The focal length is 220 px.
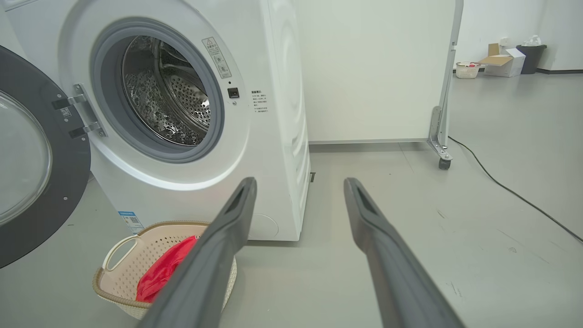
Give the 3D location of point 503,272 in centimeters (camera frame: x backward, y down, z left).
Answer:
(-50.0, 25.5, -50.2)

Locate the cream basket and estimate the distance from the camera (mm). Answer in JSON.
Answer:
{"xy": [118, 274], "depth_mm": 505}

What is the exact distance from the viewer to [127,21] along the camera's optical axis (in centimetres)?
41.6

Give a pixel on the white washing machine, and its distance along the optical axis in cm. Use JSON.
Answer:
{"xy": [282, 91], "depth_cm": 47.6}

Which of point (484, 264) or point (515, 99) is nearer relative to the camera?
point (484, 264)

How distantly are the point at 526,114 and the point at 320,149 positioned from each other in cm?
130.8

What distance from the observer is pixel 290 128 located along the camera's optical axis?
56.0 cm

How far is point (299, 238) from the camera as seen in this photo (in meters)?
0.673

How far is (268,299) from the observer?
52.1cm

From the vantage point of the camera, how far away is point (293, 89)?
62.1cm

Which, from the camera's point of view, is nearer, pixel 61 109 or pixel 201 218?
pixel 61 109

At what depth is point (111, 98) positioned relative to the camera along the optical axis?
0.526 metres

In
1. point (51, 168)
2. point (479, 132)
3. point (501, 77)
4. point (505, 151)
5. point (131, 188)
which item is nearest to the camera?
point (51, 168)

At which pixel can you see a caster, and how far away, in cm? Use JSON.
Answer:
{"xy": [444, 164], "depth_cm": 89.5}

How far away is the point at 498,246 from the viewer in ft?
1.844

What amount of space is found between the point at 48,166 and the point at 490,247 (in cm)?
105.6

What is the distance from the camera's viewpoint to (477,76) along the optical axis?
2.285 m

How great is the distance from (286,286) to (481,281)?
0.450 m

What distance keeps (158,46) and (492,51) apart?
3196 mm

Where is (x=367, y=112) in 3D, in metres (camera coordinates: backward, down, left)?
(-1.000, -0.227, -0.350)
